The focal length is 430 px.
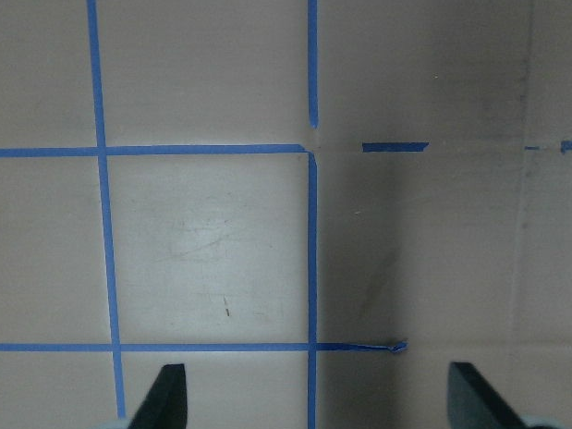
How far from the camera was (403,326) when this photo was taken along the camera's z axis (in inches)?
20.23

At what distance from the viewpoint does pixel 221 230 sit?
49.9 centimetres

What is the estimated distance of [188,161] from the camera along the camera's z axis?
48.7 cm

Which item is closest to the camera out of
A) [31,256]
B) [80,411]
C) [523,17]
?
[523,17]

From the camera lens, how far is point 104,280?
1.680 ft

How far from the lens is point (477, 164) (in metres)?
0.480

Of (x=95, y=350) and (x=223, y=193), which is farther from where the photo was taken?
(x=95, y=350)

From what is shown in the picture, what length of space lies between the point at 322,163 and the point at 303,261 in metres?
0.117

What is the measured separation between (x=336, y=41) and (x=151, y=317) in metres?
0.386

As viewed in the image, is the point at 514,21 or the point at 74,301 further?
the point at 74,301

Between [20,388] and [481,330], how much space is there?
575 millimetres

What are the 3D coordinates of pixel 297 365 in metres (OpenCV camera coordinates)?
(0.014, 0.185, 0.525)

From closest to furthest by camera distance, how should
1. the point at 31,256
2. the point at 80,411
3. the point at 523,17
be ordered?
the point at 523,17 → the point at 31,256 → the point at 80,411

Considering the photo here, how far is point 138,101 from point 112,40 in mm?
70

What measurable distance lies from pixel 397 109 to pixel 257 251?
22.7 centimetres

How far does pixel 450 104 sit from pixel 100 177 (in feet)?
1.322

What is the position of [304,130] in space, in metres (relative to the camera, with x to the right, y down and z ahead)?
(0.021, -0.094, 0.478)

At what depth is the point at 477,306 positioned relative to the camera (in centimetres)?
50.8

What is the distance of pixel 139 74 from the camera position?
472mm

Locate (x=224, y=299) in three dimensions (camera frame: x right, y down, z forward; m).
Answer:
(-0.074, 0.101, 0.513)

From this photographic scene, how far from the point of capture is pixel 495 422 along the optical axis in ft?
0.367

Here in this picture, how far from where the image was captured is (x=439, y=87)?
18.37 inches

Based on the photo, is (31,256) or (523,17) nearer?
(523,17)
